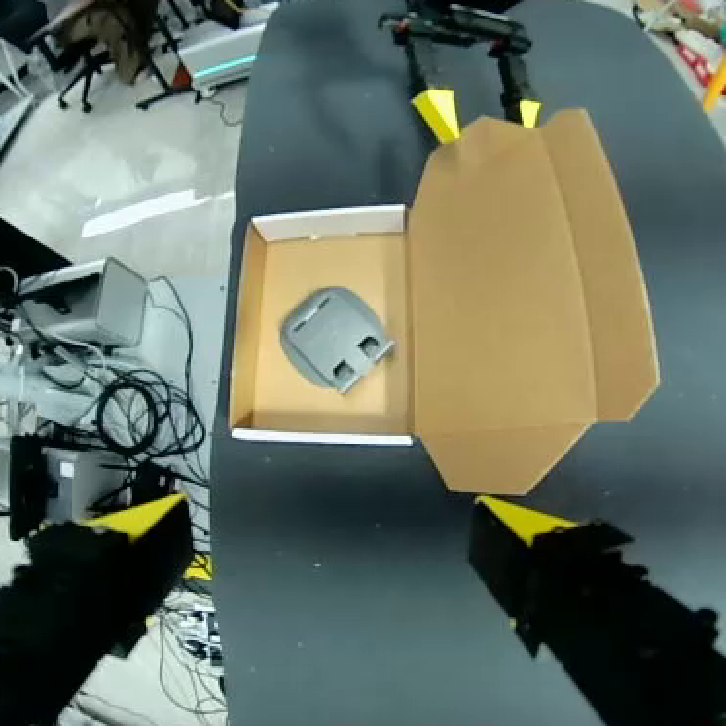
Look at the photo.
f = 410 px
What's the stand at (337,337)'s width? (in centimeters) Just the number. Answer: 8.3
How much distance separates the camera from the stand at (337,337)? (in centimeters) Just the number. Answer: 34.2
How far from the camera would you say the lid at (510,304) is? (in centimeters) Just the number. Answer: 23.4
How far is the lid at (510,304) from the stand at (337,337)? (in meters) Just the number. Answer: 0.151
